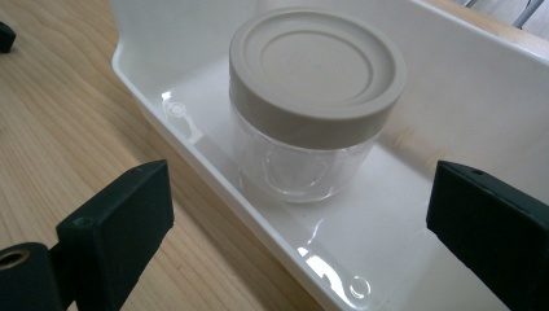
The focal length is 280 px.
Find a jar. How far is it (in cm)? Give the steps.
Pixel: (317, 68)
Opposite edges: (231, 104), (392, 104)
Size in the image = 392 - 231 = 161 px
True size ~ 6.7 cm
Distance from the camera = focal length * true size / size in the image = 280 * 6.7 / 161 = 11.7 cm
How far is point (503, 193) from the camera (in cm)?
6.8
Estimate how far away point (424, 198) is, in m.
0.19
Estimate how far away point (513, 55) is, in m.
0.14
